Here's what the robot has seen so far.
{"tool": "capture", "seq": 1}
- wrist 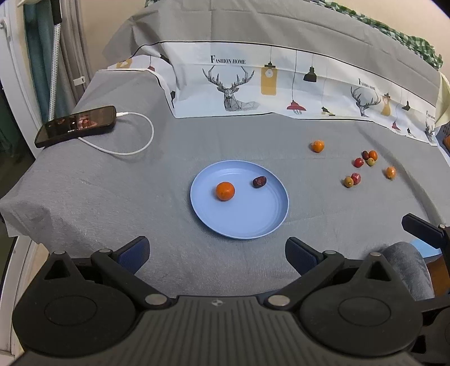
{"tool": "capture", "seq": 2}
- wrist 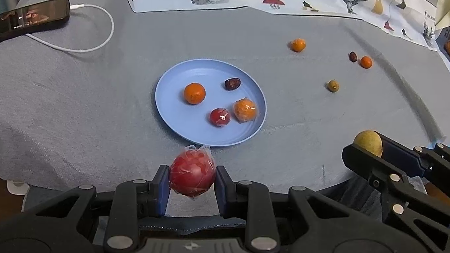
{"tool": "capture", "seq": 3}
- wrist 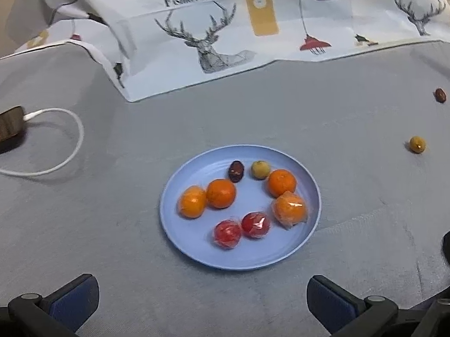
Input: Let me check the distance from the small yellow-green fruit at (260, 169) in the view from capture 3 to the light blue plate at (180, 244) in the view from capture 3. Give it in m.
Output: 0.150 metres
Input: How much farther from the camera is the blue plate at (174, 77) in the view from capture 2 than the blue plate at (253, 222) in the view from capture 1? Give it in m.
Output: 0.066 metres
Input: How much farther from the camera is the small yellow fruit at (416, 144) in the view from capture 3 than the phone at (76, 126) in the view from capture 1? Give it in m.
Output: 0.123 metres
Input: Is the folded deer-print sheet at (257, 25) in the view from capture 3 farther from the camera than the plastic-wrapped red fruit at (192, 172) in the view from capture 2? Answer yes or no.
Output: yes
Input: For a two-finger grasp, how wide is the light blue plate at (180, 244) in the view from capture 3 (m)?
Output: 0.199 metres
